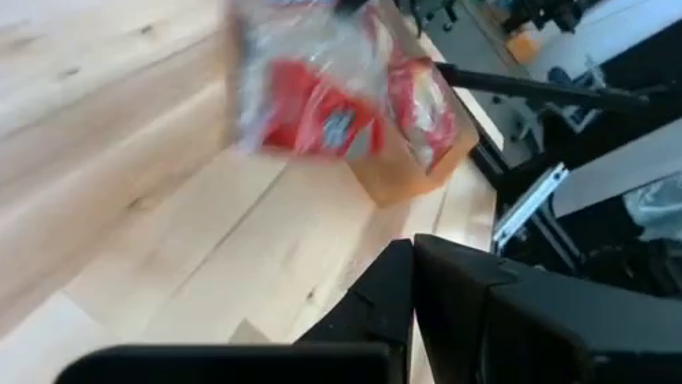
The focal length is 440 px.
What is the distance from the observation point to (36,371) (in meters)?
0.209

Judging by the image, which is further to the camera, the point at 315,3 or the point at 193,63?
the point at 193,63

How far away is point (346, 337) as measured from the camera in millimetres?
61

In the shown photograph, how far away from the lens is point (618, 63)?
355.5 centimetres

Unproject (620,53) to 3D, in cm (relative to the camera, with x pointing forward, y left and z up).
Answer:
(356.2, -238.5, 118.1)

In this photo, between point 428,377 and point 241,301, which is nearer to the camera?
point 241,301

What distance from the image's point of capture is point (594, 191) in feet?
10.597

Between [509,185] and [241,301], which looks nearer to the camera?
[241,301]

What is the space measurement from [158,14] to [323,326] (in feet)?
1.196

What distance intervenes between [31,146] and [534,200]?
0.585m

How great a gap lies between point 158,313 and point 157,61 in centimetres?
18.8

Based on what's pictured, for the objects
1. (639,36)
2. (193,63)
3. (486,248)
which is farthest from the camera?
(639,36)

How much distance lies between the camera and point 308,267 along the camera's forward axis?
1.154 feet

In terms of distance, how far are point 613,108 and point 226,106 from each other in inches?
19.79

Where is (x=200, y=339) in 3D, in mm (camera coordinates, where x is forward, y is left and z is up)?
(267, 82, -87)

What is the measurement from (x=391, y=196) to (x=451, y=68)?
0.860 ft

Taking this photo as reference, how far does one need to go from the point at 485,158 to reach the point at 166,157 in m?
0.519

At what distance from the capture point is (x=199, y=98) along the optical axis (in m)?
0.351

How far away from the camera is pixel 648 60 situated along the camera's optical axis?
3.381 meters

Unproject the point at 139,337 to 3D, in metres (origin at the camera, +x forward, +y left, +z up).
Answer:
(0.245, 0.108, -0.078)

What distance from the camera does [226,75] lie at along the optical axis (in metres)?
0.384

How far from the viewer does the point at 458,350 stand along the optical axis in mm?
67

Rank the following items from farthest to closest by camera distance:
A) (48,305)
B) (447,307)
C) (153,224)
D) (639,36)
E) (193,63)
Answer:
(639,36)
(193,63)
(153,224)
(48,305)
(447,307)
